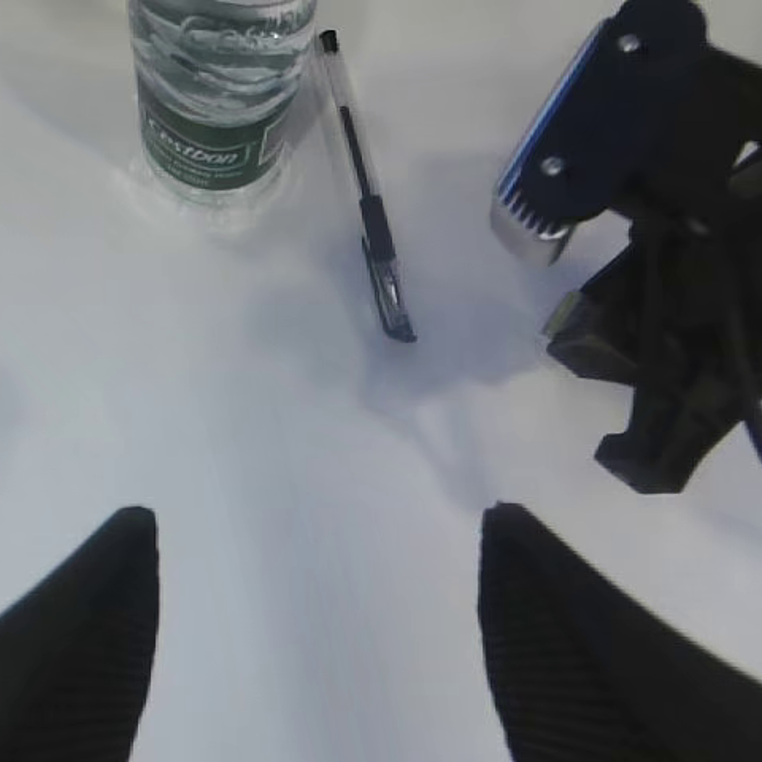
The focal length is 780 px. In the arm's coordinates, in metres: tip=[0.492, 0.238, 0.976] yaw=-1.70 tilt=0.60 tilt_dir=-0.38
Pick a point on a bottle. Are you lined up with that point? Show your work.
Bottle: at (219, 62)
Spot straight below the gripper: (230, 535)
Gap right in the image ≈ -0.015 m
Gap up in the image ≈ 0.143 m
Image right, in the arm's axes = (cos(yaw), sin(yaw)) = (cos(-1.70), sin(-1.70)) = (-0.129, -0.992)
Image up, in the arm's axes = (-sin(yaw), cos(yaw)) = (0.992, -0.129)
Move = gap right · image right + gap up · image up = -0.015 · (-0.129, -0.992) + 0.143 · (0.992, -0.129) = (0.144, -0.004) m
Goal = tip + move = (0.492, 0.238) + (0.144, -0.004) = (0.636, 0.234) m
Distance to move = √(0.144² + (-0.004)²) = 0.144 m
Lined up (within 0.02 m)? 0.144 ≥ 0.02, so no
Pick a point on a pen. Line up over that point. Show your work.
Pen: at (378, 245)
Spot straight below the gripper: (230, 535)
Gap right in the image ≈ 0.061 m
Gap up in the image ≈ 0.126 m
Image right, in the arm's axes = (cos(yaw), sin(yaw)) = (cos(-1.70), sin(-1.70)) = (-0.129, -0.992)
Image up, in the arm's axes = (-sin(yaw), cos(yaw)) = (0.992, -0.129)
Move = gap right · image right + gap up · image up = 0.061 · (-0.129, -0.992) + 0.126 · (0.992, -0.129) = (0.117, -0.077) m
Goal = tip + move = (0.492, 0.238) + (0.117, -0.077) = (0.609, 0.161) m
Distance to move = √(0.117² + (-0.077)²) = 0.140 m
Lined up before the move (within 0.02 m)? 0.140 ≥ 0.02, so no
